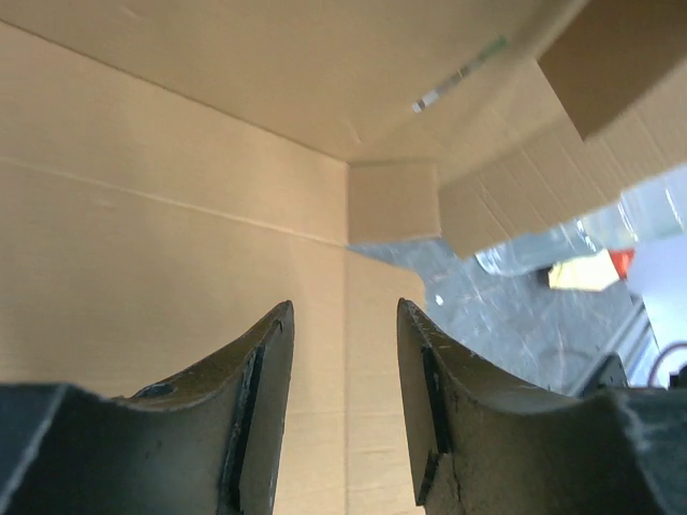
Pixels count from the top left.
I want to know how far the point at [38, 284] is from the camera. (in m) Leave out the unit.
0.157

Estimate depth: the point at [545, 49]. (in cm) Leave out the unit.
19.1

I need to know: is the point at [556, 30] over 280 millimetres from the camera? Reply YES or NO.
NO.

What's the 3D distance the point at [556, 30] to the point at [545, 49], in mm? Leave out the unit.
9

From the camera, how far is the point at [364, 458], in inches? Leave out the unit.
9.5

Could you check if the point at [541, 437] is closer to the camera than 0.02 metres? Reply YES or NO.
NO.

